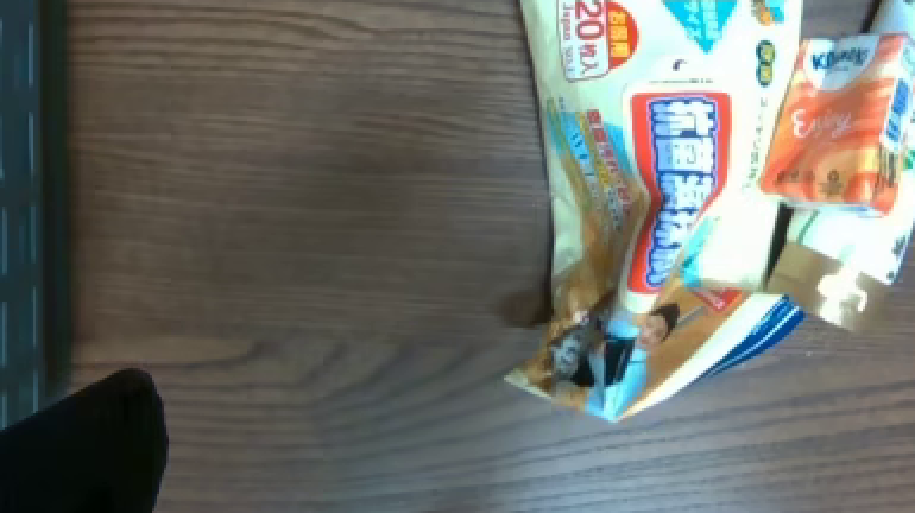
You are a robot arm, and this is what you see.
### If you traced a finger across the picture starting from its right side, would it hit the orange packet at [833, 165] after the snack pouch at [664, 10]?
no

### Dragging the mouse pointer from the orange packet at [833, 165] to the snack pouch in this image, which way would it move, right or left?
left

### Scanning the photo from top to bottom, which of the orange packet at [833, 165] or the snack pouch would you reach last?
the orange packet

